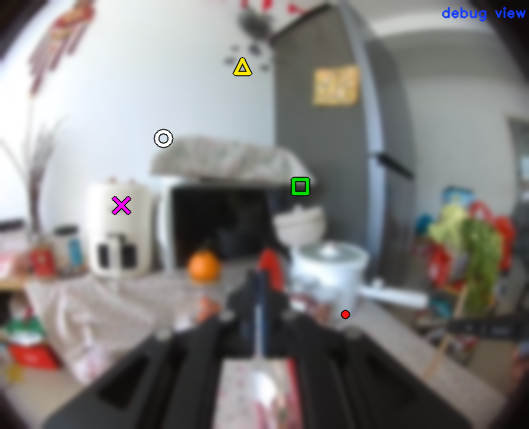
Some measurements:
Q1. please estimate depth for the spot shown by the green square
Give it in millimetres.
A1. 942 mm.

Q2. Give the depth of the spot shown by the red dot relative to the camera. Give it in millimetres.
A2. 495 mm.

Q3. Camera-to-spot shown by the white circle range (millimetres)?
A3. 764 mm.

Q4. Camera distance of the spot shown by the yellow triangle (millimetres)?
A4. 929 mm.

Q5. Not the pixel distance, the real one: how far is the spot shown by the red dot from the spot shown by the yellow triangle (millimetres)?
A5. 1299 mm.

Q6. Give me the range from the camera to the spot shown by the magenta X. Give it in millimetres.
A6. 487 mm.

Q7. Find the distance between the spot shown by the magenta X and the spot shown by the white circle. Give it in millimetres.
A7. 421 mm.

